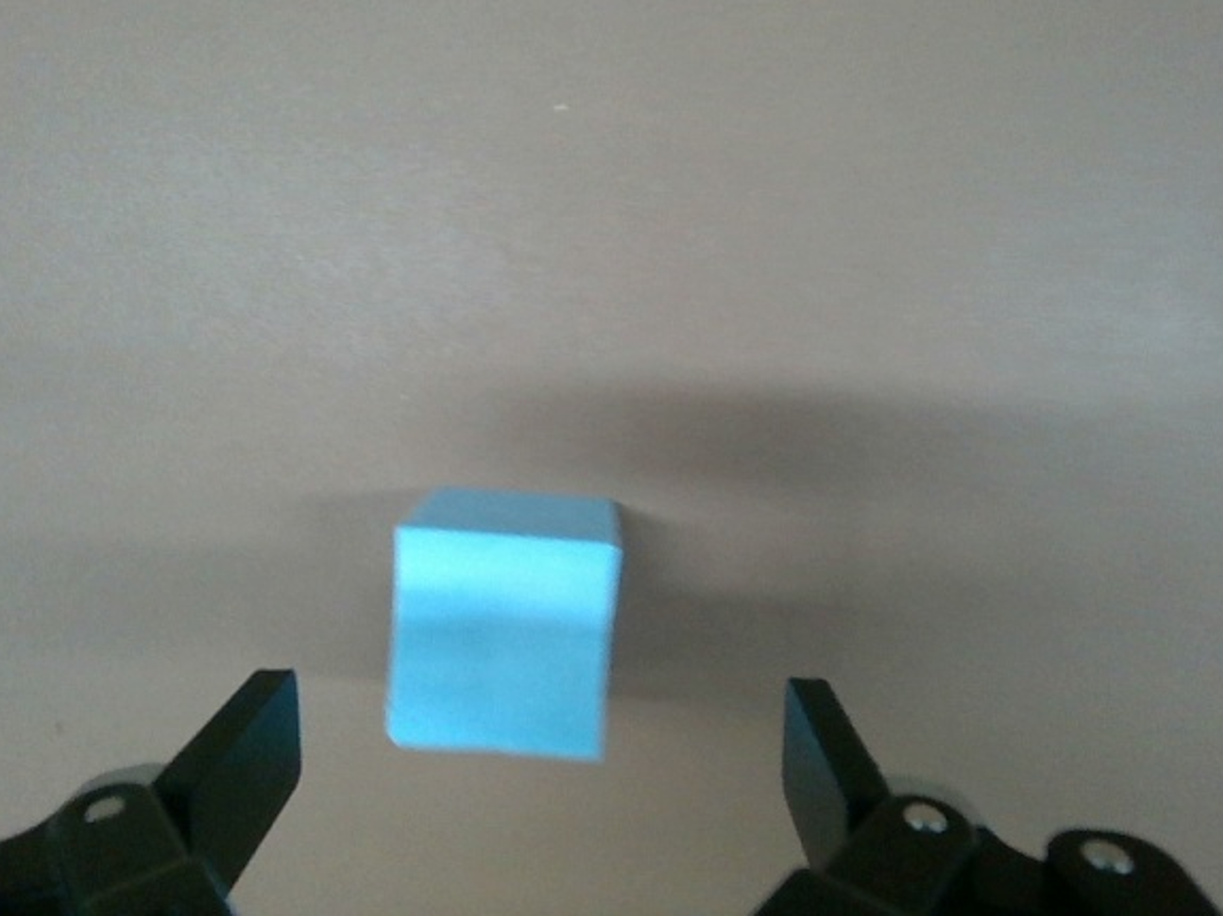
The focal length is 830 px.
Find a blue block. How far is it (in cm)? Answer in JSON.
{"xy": [506, 576], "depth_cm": 21.4}
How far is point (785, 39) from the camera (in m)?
0.265
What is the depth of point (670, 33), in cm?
26.4
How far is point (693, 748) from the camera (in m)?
0.279
